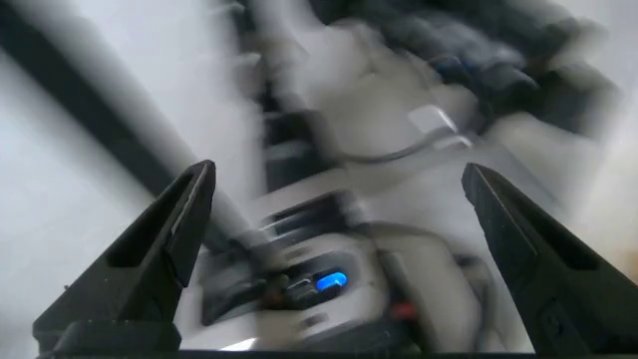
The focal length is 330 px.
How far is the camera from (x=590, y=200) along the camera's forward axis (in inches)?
25.86

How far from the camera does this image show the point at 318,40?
0.746 meters

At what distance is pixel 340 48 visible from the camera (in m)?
0.767

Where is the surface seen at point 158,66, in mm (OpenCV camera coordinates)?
(-299, -212, 611)

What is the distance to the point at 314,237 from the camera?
0.597m

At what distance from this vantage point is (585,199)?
0.668 m

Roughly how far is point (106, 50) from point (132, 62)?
42 mm

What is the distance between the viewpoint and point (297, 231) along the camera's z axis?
0.615 meters

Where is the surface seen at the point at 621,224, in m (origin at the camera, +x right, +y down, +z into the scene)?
(0.577, 0.086, 0.619)

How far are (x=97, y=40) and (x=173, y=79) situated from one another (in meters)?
0.133

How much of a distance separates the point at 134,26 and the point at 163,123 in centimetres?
19.2

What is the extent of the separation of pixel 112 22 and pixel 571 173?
2.999 feet

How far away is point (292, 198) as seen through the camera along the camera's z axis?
25.79 inches

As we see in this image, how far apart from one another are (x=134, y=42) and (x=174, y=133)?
0.629 ft

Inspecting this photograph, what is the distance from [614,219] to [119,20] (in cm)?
97.3

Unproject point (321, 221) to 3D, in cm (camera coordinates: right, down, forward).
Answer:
(0.7, 8.0, 61.5)

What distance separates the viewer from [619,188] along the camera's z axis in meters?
0.577

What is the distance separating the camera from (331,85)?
0.808 m
